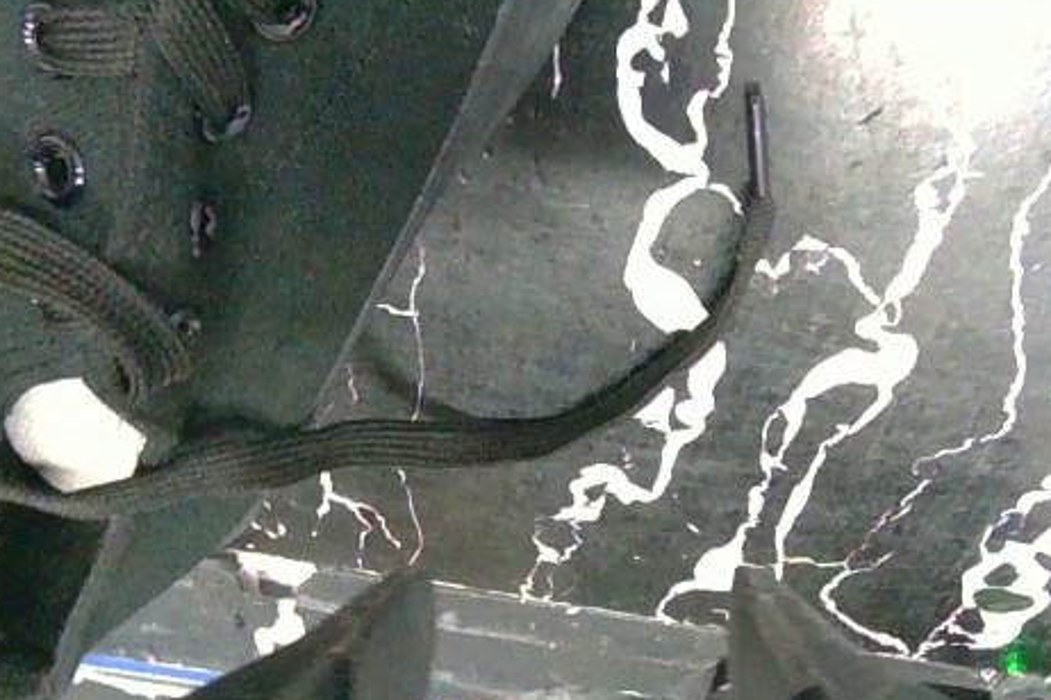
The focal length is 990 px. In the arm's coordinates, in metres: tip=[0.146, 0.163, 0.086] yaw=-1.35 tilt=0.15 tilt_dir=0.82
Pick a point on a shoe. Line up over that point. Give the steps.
Shoe: pixel (219, 82)
Spot straight below the gripper: (615, 303)
Gap right in the image ≈ -0.046 m
Gap up in the image ≈ 0.066 m
Image right, in the arm's axes = (cos(yaw), sin(yaw)) = (cos(-1.35), sin(-1.35)) = (0.219, -0.976)
Image up, in the arm's axes = (-sin(yaw), cos(yaw)) = (0.976, 0.219)
Move = gap right · image right + gap up · image up = -0.046 · (0.219, -0.976) + 0.066 · (0.976, 0.219) = (0.054, 0.059) m
Target = tip + move = (0.146, 0.163) + (0.054, 0.059) = (0.200, 0.222) m
Length of the move = √(0.054² + 0.059²) = 0.080 m
Lined up already (within 0.02 m)? 0.080 ≥ 0.02, so no
